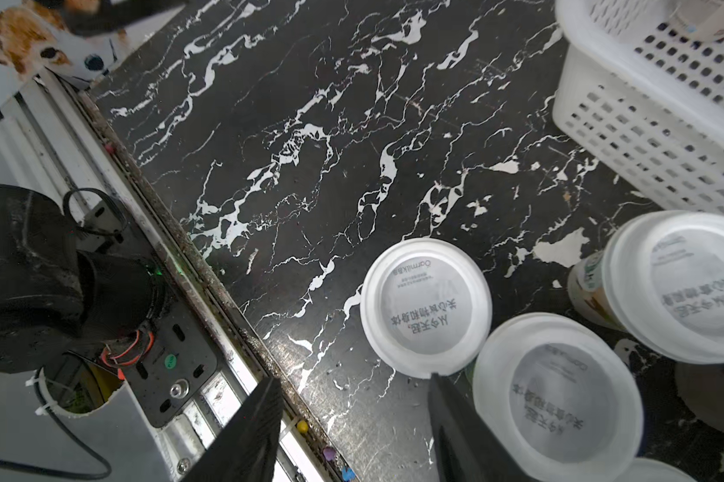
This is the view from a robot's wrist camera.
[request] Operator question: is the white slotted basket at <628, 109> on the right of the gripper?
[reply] Yes
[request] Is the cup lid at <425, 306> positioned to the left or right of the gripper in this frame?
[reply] Right, that's it.
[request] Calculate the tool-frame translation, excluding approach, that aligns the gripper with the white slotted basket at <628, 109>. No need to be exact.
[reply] Go 16 centimeters to the right and 7 centimeters up.
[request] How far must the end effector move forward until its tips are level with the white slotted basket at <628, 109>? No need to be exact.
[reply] 12 centimeters.
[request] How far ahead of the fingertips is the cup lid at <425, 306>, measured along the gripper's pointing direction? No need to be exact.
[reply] I'd say 7 centimeters.
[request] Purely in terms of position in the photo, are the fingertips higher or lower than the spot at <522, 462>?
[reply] In the photo, the fingertips appear higher than the spot at <522, 462>.
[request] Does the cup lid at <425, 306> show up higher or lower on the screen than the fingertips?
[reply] The cup lid at <425, 306> is higher in the 2D image.
